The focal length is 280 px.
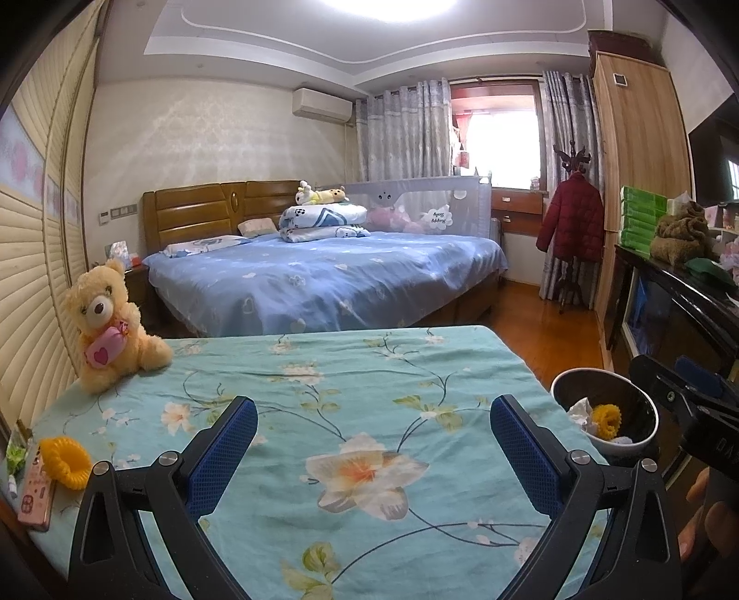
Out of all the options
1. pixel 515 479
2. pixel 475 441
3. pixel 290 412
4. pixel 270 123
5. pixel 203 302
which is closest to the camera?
pixel 515 479

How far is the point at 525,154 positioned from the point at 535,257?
104.6cm

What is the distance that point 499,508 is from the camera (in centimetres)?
18.2

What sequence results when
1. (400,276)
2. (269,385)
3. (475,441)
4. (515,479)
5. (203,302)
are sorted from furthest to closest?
(400,276)
(203,302)
(269,385)
(475,441)
(515,479)

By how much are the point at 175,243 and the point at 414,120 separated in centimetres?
253.0

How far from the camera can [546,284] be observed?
2.147 metres

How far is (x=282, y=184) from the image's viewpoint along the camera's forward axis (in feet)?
8.089

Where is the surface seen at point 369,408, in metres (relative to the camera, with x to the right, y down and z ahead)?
(-0.003, 0.106, 0.326)

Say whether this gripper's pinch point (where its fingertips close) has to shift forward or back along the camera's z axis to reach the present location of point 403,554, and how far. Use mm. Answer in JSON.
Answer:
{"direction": "forward", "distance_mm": 24}

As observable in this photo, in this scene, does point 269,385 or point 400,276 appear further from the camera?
point 400,276

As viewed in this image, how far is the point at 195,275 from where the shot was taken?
87.1 cm

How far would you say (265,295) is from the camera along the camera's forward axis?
0.609 meters

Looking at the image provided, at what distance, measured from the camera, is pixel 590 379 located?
0.380 meters

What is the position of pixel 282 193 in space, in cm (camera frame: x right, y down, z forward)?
(-86.0, -120.2, 248.8)

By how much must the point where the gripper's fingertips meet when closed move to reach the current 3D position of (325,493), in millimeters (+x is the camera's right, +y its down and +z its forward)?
(-40, 117, 81)

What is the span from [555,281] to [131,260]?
11.128 ft

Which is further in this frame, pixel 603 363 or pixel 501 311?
pixel 501 311

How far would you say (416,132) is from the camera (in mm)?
2467

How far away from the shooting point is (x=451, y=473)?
0.748 ft

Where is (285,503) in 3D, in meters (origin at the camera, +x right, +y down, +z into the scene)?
(-0.073, 0.158, 0.198)

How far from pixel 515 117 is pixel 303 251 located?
104.00 inches

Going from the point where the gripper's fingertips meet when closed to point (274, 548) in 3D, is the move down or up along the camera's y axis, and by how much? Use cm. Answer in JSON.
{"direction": "down", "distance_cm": 13.9}

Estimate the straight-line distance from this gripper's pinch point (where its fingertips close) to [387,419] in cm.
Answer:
19.2

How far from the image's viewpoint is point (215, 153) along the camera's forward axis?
188.7 cm

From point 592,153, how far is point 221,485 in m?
2.744

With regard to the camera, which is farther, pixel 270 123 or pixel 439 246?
pixel 270 123

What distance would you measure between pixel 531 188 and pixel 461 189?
0.930 metres
